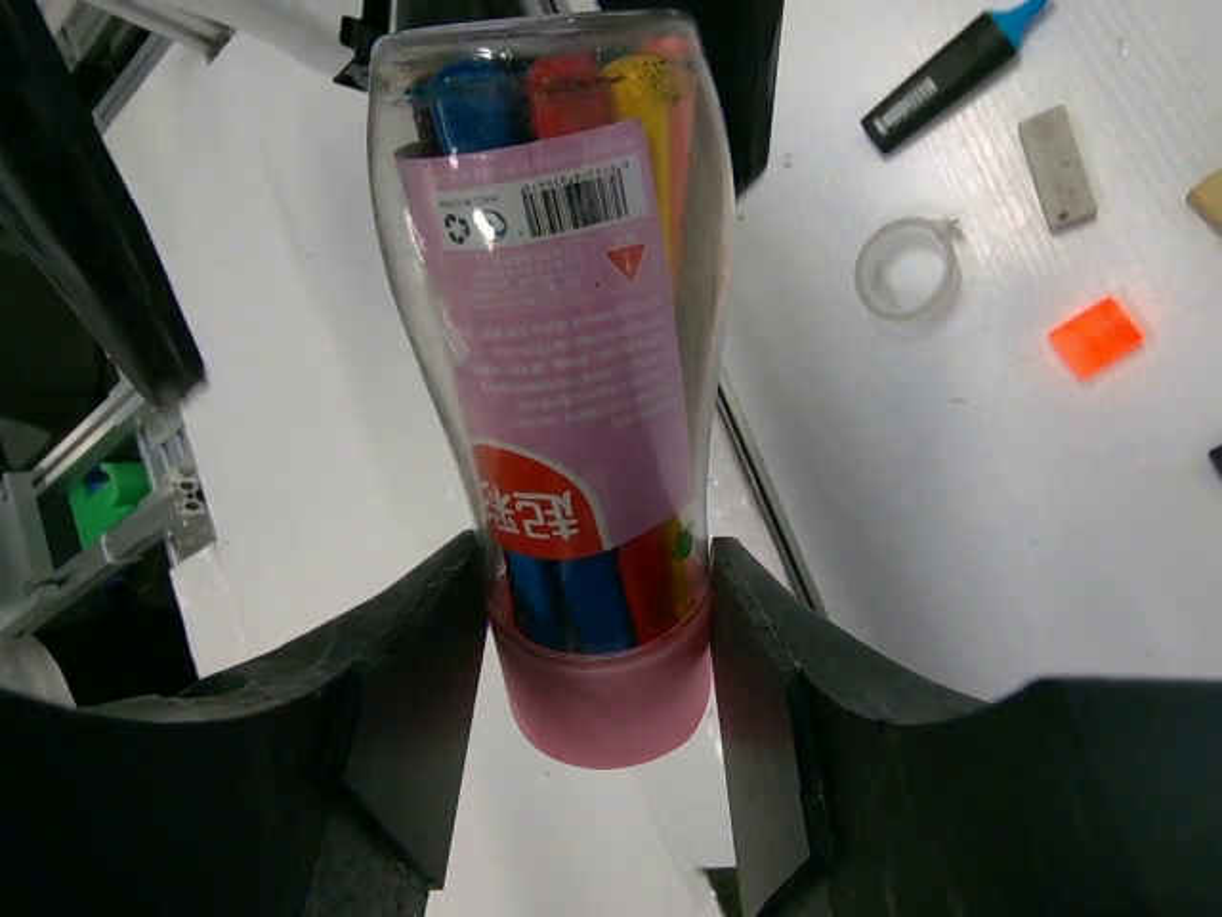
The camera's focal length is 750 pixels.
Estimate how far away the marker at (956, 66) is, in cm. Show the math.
Physical size ≈ 2.5 cm
Opposite edges: (943, 50), (974, 89)
Apparent size = sqrt((974 - 943)^2 + (89 - 50)^2) = 50 px
Distance = focal length * physical size / apparent size = 750 * 2.5 / 50 = 37.5 cm
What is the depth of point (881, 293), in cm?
39.8
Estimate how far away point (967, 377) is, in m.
0.380
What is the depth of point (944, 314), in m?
0.385
